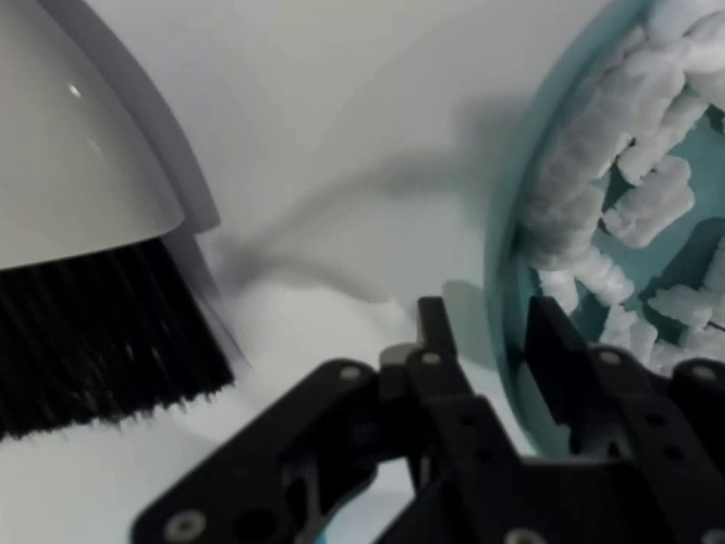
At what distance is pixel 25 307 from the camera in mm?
174

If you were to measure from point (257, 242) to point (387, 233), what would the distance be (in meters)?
0.044

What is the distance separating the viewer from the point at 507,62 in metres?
0.167

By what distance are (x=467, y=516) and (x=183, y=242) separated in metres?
0.143

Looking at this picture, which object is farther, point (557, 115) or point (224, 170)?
point (224, 170)

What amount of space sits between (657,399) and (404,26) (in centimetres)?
12.2

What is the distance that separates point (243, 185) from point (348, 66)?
0.050 metres

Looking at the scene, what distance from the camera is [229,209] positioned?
0.185 m

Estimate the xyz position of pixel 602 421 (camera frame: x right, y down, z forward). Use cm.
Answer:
(4.6, 2.9, 10.5)

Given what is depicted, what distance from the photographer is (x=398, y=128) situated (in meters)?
0.175

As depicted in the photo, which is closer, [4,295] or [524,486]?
[524,486]

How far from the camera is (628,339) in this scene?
19.8 cm

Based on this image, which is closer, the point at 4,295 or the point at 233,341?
the point at 4,295

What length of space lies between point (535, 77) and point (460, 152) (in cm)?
3.2

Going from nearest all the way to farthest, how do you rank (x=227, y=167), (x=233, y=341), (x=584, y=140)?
(x=584, y=140) < (x=227, y=167) < (x=233, y=341)

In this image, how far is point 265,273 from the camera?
19.3 cm

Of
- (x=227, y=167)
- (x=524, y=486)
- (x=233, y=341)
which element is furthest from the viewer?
(x=233, y=341)

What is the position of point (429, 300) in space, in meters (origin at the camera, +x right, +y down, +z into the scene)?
(0.020, 0.008, 0.161)

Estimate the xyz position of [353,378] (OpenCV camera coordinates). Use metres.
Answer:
(-0.002, 0.023, 0.117)

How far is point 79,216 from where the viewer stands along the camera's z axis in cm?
15.9

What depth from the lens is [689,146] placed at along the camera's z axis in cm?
17.5

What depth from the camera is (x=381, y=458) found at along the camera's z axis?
12.2 centimetres

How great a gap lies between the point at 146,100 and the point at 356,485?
12.8cm
